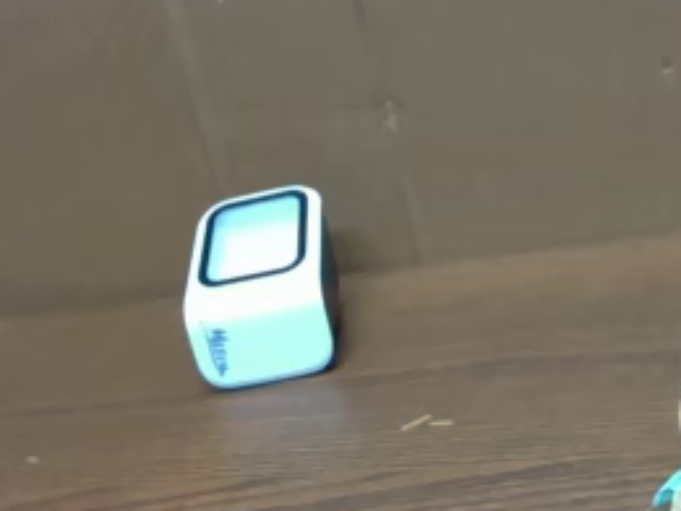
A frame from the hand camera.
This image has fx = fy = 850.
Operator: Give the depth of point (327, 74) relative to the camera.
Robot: The camera is 61.5 cm from point (327, 74).
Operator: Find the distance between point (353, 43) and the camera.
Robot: Approximately 60.0 cm.
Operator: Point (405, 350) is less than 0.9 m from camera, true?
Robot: Yes.
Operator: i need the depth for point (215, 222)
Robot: I'd say 58.8 cm.
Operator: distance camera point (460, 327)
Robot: Somewhere near 54.0 cm.
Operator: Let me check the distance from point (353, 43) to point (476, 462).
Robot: Just about 32.1 cm.
